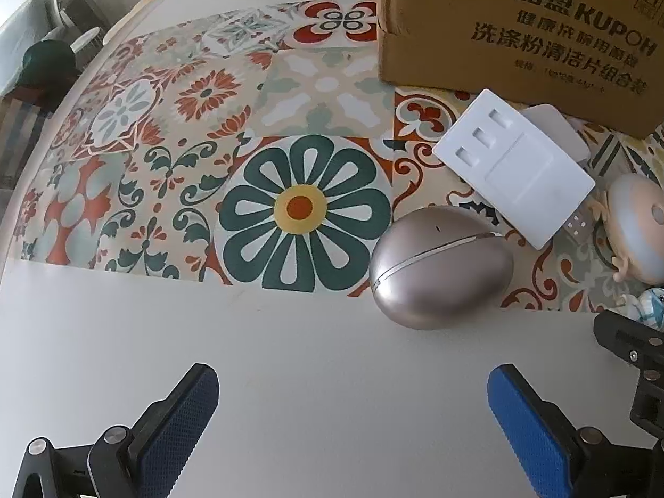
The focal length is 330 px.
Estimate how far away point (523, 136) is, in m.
0.137
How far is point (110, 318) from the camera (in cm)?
15.1
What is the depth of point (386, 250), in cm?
13.0
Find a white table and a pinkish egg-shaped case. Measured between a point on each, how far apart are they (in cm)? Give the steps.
White table: pixel (303, 444), depth: about 13.1 cm
Pinkish egg-shaped case: pixel (441, 268), depth: about 12.3 cm
Difference across the image: about 9.6 cm
Depth difference = 13.1 - 12.3 = 0.8 cm
Distance = sqrt(difference across the image^2 + depth difference^2) = sqrt(9.6^2 + 0.8^2) = 9.6 cm
